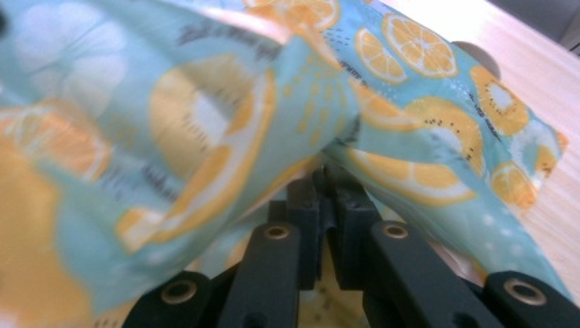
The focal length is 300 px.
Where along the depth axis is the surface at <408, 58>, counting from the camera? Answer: 0.145 m.
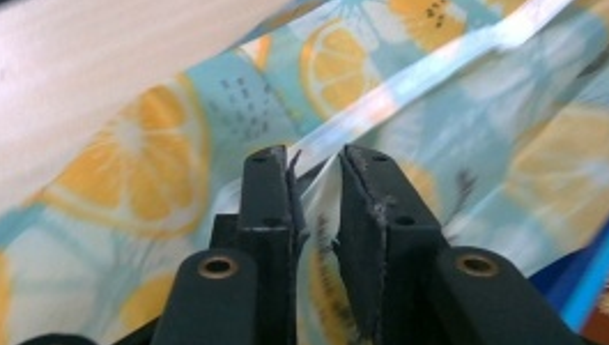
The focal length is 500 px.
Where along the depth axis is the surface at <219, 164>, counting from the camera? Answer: 0.163 m.
